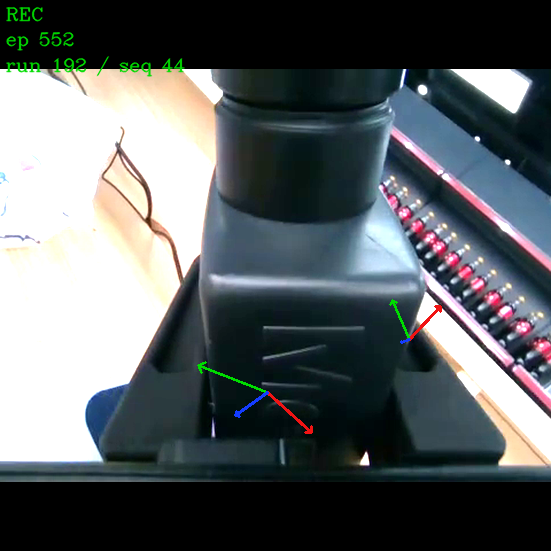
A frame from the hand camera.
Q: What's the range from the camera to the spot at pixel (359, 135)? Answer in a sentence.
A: The estimated depth of the spot at pixel (359, 135) from the camera is 2.5 in.
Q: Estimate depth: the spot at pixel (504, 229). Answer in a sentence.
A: Relative to the camera, the spot at pixel (504, 229) sits at a depth of 66.9 in.
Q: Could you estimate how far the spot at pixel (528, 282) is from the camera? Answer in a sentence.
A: From where the picture was taken, the spot at pixel (528, 282) is about 67.4 in away.
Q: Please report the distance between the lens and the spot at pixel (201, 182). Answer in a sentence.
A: The spot at pixel (201, 182) appears at a camera distance of 20.2 in.
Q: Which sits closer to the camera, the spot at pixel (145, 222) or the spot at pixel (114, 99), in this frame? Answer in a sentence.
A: Depth-wise, of the spot at pixel (145, 222) and the spot at pixel (114, 99), the nearer is the spot at pixel (145, 222).
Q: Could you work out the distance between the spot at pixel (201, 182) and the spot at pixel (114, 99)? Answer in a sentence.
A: A string stretched from the spot at pixel (201, 182) to the spot at pixel (114, 99) would measure 8.6 in.
